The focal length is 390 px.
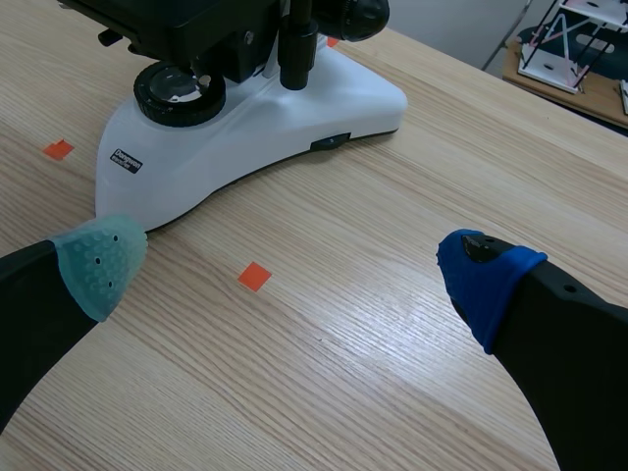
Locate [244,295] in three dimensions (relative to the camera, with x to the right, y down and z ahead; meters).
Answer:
(-0.058, 0.048, 0.296)

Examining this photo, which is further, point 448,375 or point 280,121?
point 280,121

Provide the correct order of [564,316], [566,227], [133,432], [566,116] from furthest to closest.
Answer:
1. [566,116]
2. [566,227]
3. [133,432]
4. [564,316]

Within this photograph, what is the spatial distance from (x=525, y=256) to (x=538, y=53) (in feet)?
3.94

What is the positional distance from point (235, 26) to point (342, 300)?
0.668 ft

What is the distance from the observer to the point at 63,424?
0.778 feet

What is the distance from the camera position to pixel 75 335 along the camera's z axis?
9.3 centimetres

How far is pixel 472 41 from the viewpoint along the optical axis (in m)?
1.35

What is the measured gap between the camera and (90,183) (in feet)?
1.07

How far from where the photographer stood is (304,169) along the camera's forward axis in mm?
368

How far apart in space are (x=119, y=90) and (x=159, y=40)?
0.878ft

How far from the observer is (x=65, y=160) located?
0.34 metres

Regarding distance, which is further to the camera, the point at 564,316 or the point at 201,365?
the point at 201,365

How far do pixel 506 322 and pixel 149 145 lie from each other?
0.26m

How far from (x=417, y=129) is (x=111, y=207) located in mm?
309

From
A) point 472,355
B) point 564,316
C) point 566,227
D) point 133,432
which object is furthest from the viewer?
point 566,227

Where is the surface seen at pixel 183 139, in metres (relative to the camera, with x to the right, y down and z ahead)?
(-0.098, -0.067, 0.274)

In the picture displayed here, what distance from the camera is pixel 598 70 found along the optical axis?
1.05 m

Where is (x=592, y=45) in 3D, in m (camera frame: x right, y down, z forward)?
(0.739, -0.511, 1.029)

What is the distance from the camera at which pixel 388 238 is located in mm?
341

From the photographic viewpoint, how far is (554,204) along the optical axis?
0.39 meters

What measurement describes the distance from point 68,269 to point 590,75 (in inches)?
51.49

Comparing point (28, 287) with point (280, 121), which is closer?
point (28, 287)
